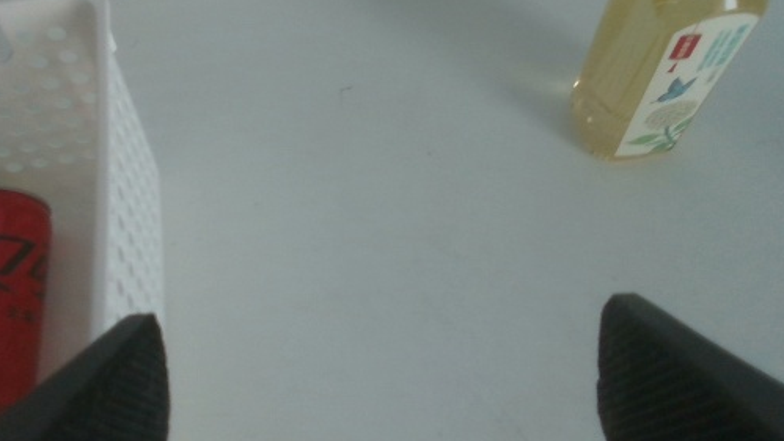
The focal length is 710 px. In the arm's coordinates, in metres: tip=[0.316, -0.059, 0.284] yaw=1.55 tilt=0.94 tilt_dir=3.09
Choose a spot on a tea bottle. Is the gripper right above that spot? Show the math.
Tea bottle: at (674, 33)
Going straight down, the gripper lands: below the image
Error right in the image: about 0.147 m
Error up in the image: about 0.196 m
Image right, in the arm's axes = (cos(yaw), sin(yaw)) = (cos(1.55), sin(1.55)) = (0.021, 1.000)
Image up, in the arm's axes = (-sin(yaw), cos(yaw)) = (-1.000, 0.021)
Move = error right * image right + error up * image up = 0.147 * (0.021, 1.000) + 0.196 * (-1.000, 0.021) = (-0.193, 0.151) m
New position = tip + move = (0.316, -0.059) + (-0.193, 0.151) = (0.123, 0.092) m
Length of the move = sqrt((-0.193)^2 + 0.151^2) = 0.245 m
Lined up (within 0.02 m)? 0.245 >= 0.02, so no
